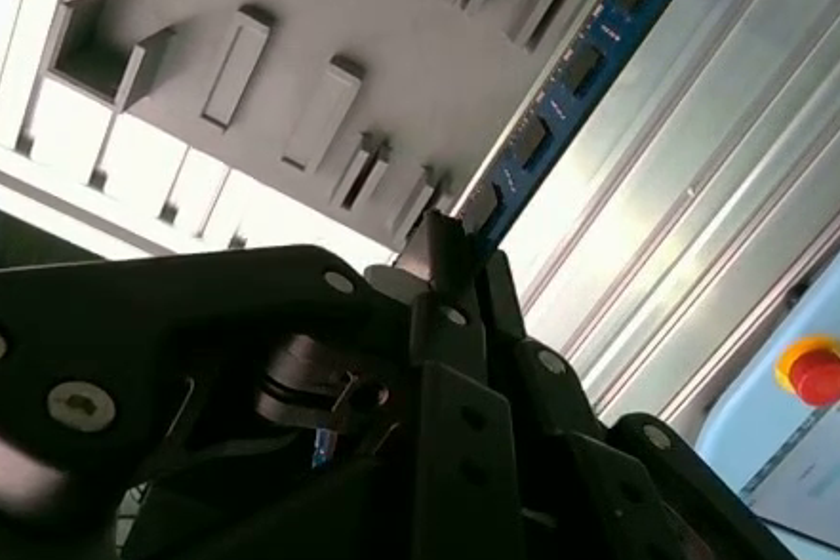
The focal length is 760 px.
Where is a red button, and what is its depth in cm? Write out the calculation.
Location: (821, 378)
Opposite edges: (809, 353), (834, 403)
Apparent size = sqrt((834 - 809)^2 + (403 - 353)^2) = 56 px
Real size ≈ 2.9 cm
Distance from the camera = focal length * real size / apparent size = 760 * 2.9 / 56 = 39.4 cm
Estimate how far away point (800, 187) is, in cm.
39.1
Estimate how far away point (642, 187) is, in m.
0.393
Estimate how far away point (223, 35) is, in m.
0.352
